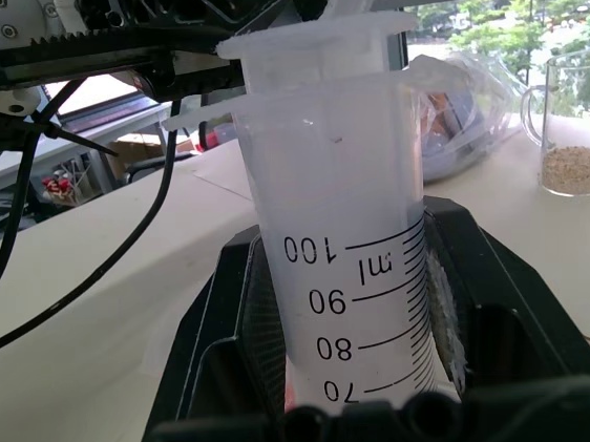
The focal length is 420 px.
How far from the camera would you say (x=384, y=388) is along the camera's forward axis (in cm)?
8.2

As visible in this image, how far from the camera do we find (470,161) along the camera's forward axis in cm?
49.3

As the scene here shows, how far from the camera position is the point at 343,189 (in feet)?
0.228

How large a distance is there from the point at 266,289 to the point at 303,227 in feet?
0.052

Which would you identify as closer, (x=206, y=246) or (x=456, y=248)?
(x=456, y=248)

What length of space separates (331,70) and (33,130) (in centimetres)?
20.7

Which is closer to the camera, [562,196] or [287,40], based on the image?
[287,40]

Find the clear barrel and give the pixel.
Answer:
[341,244]

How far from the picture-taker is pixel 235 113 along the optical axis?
71mm

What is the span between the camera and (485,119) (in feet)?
1.565

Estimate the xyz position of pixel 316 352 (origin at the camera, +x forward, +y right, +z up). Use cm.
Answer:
(8.1, 0.4, -2.5)

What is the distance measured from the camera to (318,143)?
68mm

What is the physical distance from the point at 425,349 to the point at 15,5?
19.6 cm

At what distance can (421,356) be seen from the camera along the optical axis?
84 mm

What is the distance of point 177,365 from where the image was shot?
0.201 feet

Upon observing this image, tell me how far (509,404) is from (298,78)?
0.058 meters

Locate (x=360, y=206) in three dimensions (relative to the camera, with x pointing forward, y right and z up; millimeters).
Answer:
(70, 11, 3)
